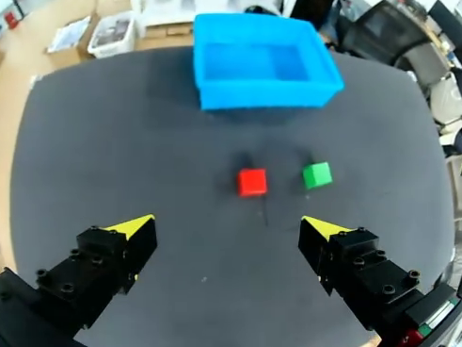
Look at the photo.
Is the red cube seen at <251, 179> narrow enough to go between the gripper's fingers at their full opening of 7 cm? Answer yes or no.
yes
To get to the blue box seen at <255, 60>, what vertical direction in the photo does the green cube seen at <316, 174> need to move in?
up
Which horizontal direction should the green cube seen at <316, 174> be moved so that it is in the centre of the image, not off to one side?
left
